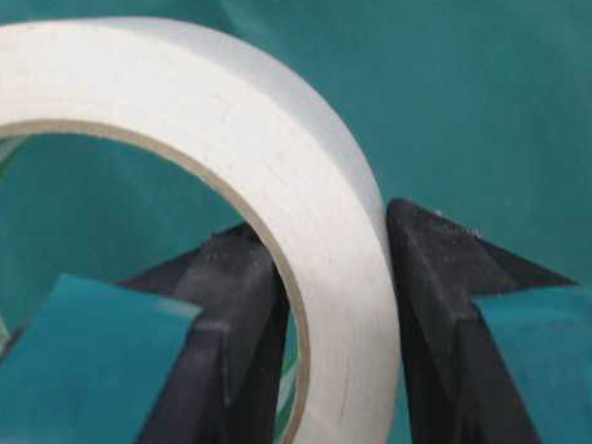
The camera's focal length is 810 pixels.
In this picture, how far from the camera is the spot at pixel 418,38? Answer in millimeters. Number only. 305
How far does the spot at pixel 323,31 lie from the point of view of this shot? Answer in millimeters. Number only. 308
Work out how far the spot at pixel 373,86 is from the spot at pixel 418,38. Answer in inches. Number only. 1.0
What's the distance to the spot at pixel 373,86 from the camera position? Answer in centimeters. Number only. 30.9
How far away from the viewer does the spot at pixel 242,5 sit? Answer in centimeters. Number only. 31.1
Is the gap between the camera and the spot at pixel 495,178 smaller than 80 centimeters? yes
